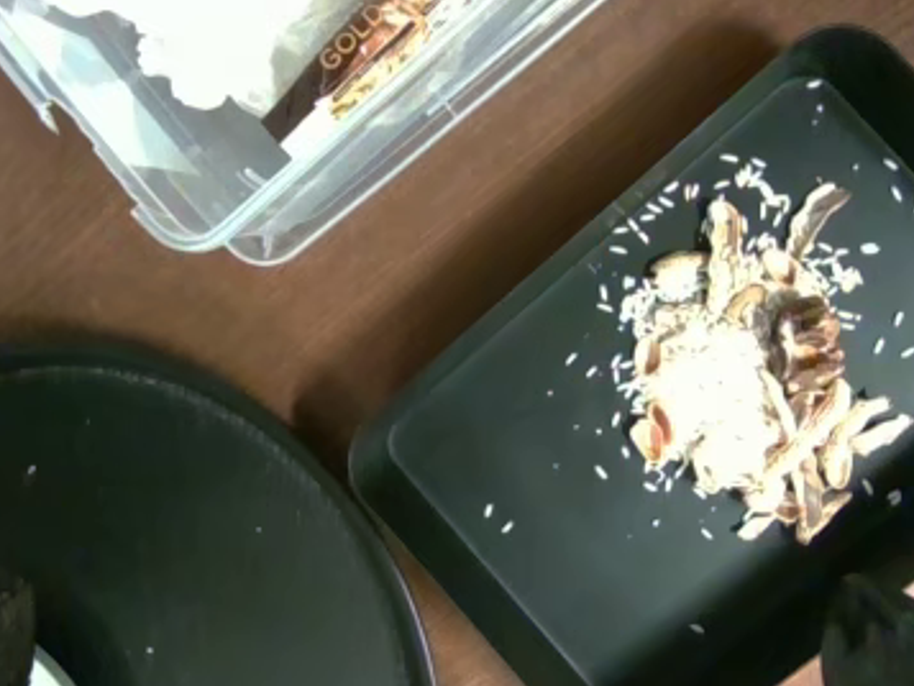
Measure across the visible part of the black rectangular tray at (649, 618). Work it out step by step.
Physical size: about 19.0 cm
Opposite edges: (589, 224), (906, 582)
Size in pixels = sqrt((906 - 589)^2 + (582 - 224)^2) = 478 px
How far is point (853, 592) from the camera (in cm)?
8.9
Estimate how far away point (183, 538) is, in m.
0.40
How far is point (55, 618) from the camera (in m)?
0.41
